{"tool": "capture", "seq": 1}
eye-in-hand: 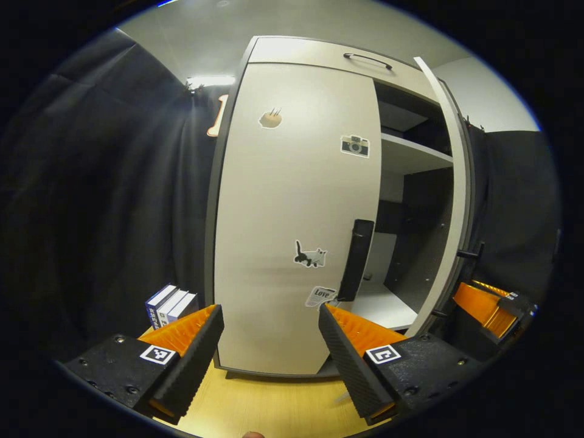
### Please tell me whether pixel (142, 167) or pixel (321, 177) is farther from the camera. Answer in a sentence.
As for pixel (142, 167) and pixel (321, 177), the farther away is pixel (142, 167).

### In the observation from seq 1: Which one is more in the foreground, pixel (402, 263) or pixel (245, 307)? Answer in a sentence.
Between pixel (245, 307) and pixel (402, 263), the nearer to the camera turns out to be pixel (245, 307).

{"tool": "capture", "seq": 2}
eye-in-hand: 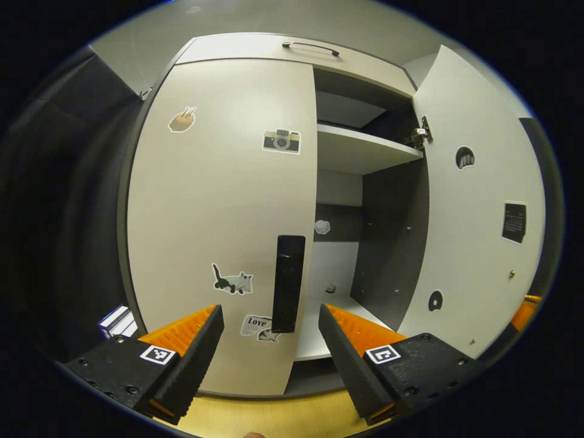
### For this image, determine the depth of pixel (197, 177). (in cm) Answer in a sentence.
Looking through the camera, pixel (197, 177) is about 21.0 centimetres away.

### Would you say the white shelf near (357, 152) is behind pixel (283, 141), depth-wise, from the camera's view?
yes

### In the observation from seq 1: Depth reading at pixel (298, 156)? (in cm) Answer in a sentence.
Pixel (298, 156) has a depth from the camera of 27.9 centimetres.

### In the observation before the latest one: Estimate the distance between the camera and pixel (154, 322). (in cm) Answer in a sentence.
The camera is separated from pixel (154, 322) by 40.0 centimetres.

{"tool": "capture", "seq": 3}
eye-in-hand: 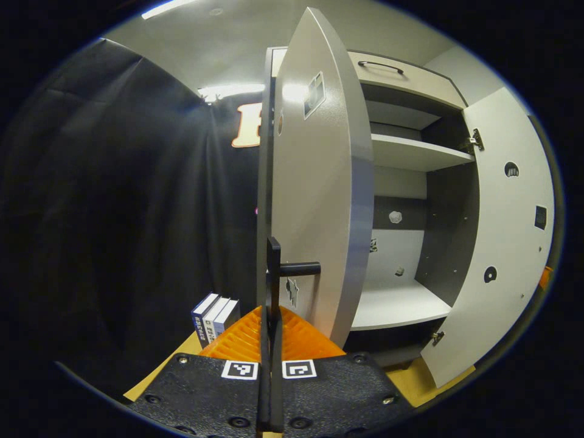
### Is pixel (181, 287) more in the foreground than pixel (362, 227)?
no

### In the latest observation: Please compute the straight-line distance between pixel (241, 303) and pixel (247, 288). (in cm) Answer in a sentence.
The real-world distance between pixel (241, 303) and pixel (247, 288) is approximately 12.6 centimetres.

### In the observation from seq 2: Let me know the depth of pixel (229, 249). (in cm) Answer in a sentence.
By my estimate, pixel (229, 249) is 22.1 centimetres from the camera.

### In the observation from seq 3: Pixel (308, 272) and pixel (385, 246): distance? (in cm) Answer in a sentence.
From pixel (308, 272) to pixel (385, 246) it is 58.5 centimetres.

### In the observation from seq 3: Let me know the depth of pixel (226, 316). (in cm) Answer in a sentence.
In camera coordinates, pixel (226, 316) has a depth of 50.7 centimetres.

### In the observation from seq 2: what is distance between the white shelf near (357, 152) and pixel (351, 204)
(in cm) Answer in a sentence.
The white shelf near (357, 152) and pixel (351, 204) are 23.9 centimetres apart.

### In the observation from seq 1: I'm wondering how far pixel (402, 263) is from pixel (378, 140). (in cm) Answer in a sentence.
The vector from pixel (378, 140) to pixel (402, 263) has a length of 45.7 centimetres.

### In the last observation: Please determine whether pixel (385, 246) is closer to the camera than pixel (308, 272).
no

